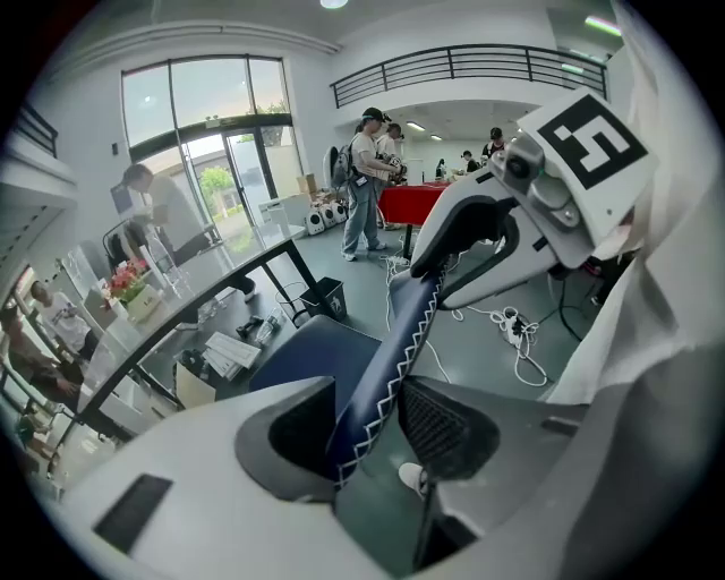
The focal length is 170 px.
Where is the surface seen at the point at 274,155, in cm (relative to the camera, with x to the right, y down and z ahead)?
(-210.8, -315.9, 305.7)

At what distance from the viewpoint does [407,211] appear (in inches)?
53.47

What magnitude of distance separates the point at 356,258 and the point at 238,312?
143.4 centimetres

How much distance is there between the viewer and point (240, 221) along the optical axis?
3.065 m

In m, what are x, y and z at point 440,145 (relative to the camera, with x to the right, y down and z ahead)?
(2.789, -5.519, 4.960)

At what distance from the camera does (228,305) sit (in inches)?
64.61

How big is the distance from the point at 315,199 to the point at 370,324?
3.702 metres

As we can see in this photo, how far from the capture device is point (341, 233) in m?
2.848

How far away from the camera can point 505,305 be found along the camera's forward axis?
44.94 inches

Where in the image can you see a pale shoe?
[410,477]

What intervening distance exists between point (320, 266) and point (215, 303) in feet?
4.557

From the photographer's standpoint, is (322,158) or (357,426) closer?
(357,426)

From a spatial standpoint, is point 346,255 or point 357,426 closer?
point 357,426

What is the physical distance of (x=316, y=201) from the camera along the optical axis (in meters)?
3.649

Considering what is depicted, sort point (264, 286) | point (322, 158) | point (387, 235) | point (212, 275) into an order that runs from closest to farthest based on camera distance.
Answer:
point (212, 275) → point (264, 286) → point (387, 235) → point (322, 158)

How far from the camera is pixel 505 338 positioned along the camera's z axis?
3.051ft

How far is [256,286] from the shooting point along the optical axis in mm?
1873

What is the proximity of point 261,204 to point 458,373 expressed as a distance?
4.034 m
